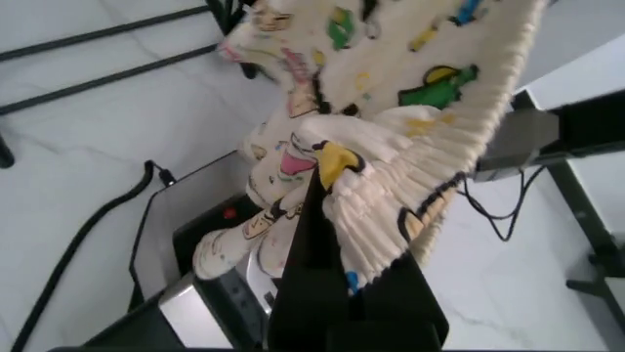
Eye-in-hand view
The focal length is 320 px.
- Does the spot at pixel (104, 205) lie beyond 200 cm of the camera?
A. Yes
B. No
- B
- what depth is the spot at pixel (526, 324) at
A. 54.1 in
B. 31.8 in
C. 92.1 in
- A
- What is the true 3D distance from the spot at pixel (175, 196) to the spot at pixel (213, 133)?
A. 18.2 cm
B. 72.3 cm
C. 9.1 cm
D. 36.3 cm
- D
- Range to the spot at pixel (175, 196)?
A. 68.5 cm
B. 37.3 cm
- A
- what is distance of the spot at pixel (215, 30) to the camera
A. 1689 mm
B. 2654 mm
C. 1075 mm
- C
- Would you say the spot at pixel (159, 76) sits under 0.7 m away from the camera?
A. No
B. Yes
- A
